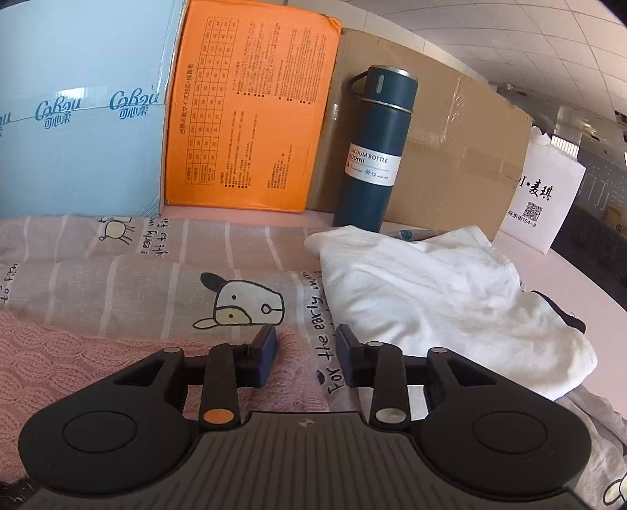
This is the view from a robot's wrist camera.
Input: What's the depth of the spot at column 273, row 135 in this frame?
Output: 349 millimetres, roughly.
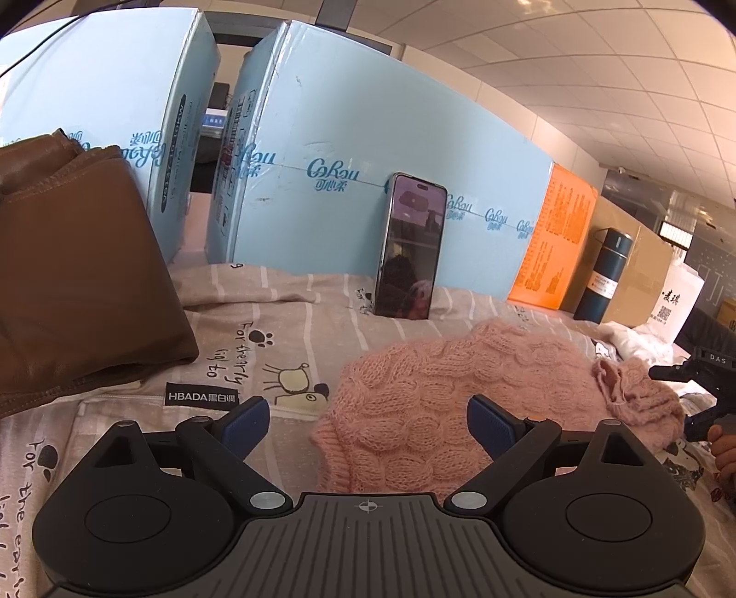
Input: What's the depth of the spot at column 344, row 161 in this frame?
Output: 303 millimetres, roughly.
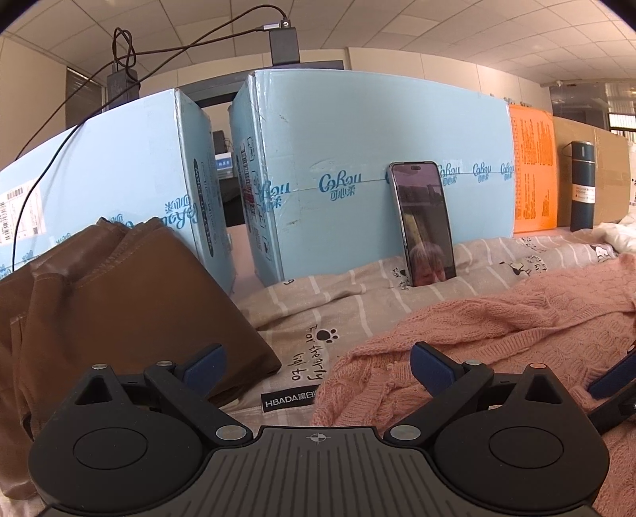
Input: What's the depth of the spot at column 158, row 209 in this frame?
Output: 277 millimetres, roughly.
